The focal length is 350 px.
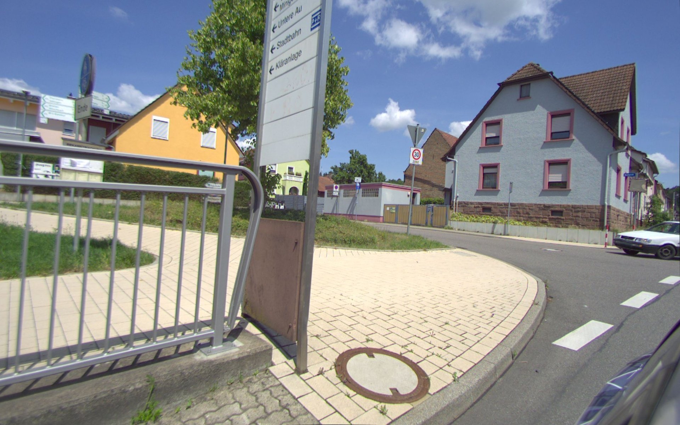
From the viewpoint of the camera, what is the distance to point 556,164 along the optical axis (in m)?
20.7

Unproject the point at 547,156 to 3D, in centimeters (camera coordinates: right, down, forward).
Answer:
(1266, -299, 2098)

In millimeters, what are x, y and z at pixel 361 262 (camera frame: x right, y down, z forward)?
(528, 1079, 7231)

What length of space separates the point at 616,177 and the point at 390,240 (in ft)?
51.7

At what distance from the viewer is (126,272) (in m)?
5.05

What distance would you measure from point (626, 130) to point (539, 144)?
5336 millimetres

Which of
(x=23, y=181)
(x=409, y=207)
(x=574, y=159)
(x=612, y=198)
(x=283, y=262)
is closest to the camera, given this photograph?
(x=23, y=181)

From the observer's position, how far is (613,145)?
61.4 feet

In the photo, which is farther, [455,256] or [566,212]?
[566,212]

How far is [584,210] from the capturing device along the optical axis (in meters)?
19.5

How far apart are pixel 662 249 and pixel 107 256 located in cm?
1676

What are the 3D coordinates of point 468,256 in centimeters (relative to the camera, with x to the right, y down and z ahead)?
(380, 131, 1005)

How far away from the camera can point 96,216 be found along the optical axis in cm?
199

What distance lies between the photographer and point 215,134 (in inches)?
1113

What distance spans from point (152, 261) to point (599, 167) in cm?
2208

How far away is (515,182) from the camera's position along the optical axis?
22173 mm

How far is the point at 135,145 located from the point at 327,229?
67.6ft

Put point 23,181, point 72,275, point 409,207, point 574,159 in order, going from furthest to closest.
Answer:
point 409,207
point 574,159
point 72,275
point 23,181

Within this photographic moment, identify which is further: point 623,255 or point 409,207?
point 409,207

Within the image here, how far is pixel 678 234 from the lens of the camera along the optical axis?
12.5 meters

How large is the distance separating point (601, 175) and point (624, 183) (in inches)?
146

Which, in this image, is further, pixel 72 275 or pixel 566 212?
pixel 566 212

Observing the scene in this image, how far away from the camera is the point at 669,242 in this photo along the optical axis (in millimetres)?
12516
